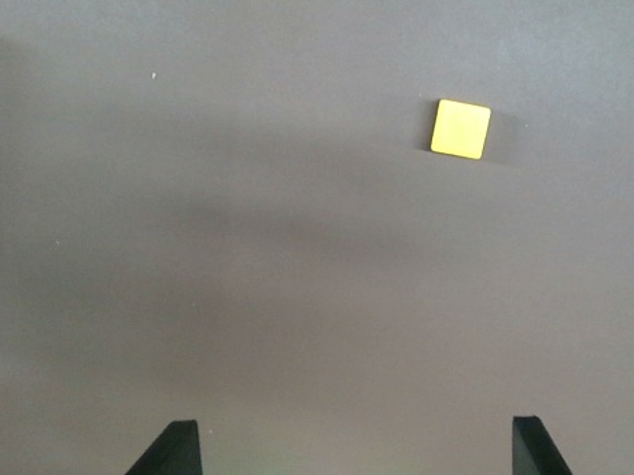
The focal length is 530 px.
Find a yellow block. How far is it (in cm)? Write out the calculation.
Pixel: (463, 124)
Endpoints: (456, 155), (465, 103)
Size in the image = √((465 − 456)² + (155 − 103)²) = 53 px
Real size ≈ 5.2 cm
Distance = focal length × real size ÷ size in the image = 530 × 5.2 ÷ 53 = 52.0 cm
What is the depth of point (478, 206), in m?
0.577
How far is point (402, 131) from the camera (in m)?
0.563
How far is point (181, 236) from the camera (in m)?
0.618
